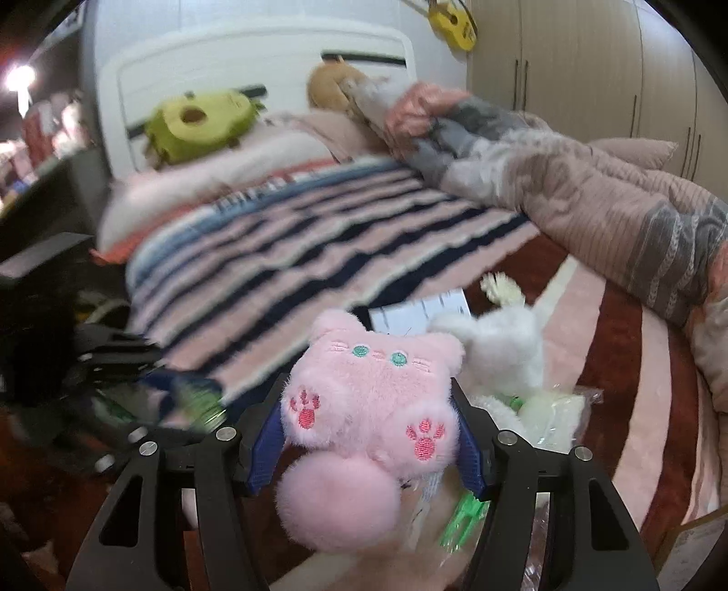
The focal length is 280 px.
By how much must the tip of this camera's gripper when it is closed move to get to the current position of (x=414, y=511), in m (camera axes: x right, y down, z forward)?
(0.032, 0.092, 0.014)

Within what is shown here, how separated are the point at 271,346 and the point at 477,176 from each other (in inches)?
19.51

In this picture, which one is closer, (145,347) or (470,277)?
(145,347)

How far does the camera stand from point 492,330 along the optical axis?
0.155 meters

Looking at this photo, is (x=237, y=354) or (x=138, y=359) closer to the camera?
(x=138, y=359)

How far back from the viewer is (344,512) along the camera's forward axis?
0.073m

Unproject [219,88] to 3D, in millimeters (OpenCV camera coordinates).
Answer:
(-503, -778, 654)

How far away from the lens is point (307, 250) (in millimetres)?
371

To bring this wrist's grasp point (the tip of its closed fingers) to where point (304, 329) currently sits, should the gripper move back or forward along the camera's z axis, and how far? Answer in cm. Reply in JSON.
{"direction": "forward", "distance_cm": 13.4}

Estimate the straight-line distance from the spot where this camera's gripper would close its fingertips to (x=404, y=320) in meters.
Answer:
0.120

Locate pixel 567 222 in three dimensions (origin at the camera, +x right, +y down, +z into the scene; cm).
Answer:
(34.7, -15.0, 36.6)

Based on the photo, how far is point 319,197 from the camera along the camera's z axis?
0.510 metres

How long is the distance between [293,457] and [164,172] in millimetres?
740

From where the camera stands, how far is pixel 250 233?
418 mm

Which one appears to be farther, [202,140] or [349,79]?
[349,79]

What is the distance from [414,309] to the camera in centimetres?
24.4

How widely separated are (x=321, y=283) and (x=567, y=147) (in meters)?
0.580

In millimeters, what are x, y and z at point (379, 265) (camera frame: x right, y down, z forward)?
(20, -53, 333)

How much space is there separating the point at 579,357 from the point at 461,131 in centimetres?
55.4

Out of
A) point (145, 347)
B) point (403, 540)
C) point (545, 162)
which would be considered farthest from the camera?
point (545, 162)

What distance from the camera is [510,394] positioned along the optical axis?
0.522 feet

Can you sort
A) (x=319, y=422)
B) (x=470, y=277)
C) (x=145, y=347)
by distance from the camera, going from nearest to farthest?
(x=319, y=422) → (x=145, y=347) → (x=470, y=277)

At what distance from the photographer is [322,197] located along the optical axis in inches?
20.07

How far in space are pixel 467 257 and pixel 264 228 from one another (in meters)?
0.316

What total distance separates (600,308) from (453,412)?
319 millimetres

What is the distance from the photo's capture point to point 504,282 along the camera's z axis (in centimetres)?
24.7

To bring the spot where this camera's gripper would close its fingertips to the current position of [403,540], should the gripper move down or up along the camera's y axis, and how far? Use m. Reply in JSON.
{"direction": "down", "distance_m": 0.106}
